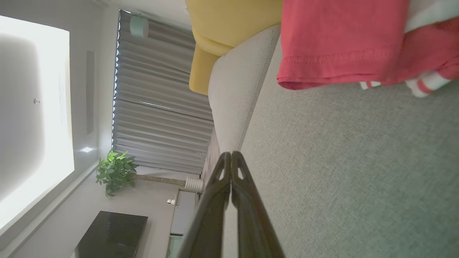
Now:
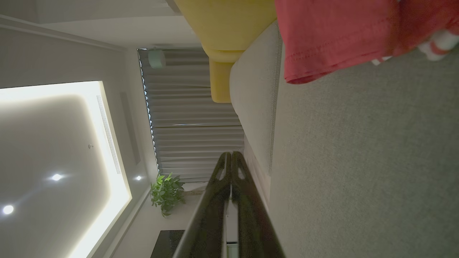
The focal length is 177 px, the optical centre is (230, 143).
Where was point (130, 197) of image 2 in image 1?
[72, 170]
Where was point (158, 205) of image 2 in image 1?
[103, 184]
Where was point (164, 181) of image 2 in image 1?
[116, 159]
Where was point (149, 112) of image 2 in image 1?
[116, 81]
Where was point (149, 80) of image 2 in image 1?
[125, 47]
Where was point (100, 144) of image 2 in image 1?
[49, 102]
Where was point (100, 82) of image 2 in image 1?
[67, 33]
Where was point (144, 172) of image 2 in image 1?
[94, 145]
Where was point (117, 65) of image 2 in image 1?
[91, 20]
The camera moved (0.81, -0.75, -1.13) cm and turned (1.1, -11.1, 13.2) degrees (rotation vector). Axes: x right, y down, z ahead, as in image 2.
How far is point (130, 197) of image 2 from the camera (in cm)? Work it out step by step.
Same point in image 1: (72, 170)
Lens distortion: small
Corrected for the turn = (72, 170) rotated by (-1.1, 11.1, -13.2) degrees = (133, 197)
Disparity in x = 133 − 130 = 3 px, too small to triangulate
Depth ≈ 337.3 cm
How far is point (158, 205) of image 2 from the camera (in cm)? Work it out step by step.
Same point in image 1: (103, 184)
Lens distortion: small
Corrected for the turn = (103, 184) rotated by (-1.1, 11.1, -13.2) degrees = (160, 205)
Disparity in x = 160 − 158 = 2 px, too small to triangulate
Depth ≈ 352.9 cm
